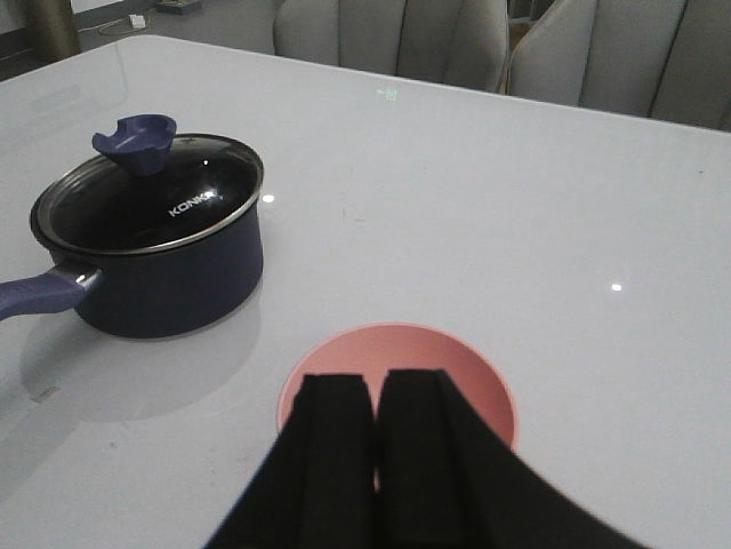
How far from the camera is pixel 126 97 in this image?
85.2 centimetres

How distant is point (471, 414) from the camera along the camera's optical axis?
0.09 metres

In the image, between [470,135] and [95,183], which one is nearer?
[95,183]

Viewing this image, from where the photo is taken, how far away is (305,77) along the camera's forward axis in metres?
0.92

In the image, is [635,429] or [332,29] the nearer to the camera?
[635,429]

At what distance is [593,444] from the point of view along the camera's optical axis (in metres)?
0.37

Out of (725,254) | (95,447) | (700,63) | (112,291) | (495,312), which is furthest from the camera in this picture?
(700,63)

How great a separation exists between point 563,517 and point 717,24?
109.8cm

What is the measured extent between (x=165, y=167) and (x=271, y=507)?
419 mm

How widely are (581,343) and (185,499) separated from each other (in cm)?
30.3

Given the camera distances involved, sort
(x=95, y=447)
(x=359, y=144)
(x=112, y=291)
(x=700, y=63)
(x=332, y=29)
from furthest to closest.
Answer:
(x=332, y=29) → (x=700, y=63) → (x=359, y=144) → (x=112, y=291) → (x=95, y=447)

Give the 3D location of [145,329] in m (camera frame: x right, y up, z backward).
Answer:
(-0.164, -0.052, -0.428)

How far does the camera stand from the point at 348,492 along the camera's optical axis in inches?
3.01

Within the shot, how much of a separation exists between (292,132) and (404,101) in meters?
0.19

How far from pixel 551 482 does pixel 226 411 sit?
0.21 meters

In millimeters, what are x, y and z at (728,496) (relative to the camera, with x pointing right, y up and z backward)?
(218, -140, -337)

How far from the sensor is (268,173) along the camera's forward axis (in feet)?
2.17

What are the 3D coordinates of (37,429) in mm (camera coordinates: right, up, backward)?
(-216, -111, -376)

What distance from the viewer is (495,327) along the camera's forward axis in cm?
45.2

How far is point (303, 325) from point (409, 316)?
87mm

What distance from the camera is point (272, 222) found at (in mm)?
573

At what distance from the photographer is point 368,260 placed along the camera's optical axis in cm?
52.2

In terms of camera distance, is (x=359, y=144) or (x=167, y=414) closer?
(x=167, y=414)
